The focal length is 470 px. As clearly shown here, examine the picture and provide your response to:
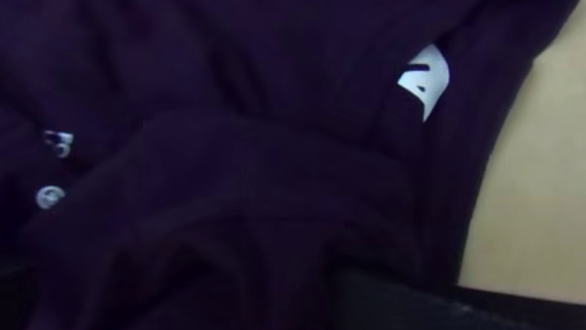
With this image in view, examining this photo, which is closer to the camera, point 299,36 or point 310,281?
point 310,281

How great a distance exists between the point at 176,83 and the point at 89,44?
0.04 m

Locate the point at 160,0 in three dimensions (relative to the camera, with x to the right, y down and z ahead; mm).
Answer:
(-55, -71, 187)

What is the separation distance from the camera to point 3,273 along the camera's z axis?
7.6 cm

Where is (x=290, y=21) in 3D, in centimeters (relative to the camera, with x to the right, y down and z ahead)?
(0.1, -5.8, 18.5)

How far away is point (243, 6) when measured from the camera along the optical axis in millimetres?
187

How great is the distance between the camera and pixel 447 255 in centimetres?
16.5

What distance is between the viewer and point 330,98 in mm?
179

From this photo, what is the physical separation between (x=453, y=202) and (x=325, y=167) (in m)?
0.07

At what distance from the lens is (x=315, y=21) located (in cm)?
18.4

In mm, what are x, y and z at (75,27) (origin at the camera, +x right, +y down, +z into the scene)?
(-90, -59, 177)

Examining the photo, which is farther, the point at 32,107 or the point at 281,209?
the point at 32,107

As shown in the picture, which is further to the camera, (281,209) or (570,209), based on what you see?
(570,209)

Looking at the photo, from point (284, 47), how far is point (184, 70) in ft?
0.13

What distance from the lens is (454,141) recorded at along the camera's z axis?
169 mm

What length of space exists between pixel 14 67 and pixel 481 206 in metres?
0.21

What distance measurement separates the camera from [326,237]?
111 millimetres

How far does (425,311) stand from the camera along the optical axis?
0.244 feet

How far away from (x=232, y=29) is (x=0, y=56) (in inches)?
4.45

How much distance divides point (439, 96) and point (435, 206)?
0.04 meters

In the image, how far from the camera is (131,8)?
7.30 inches
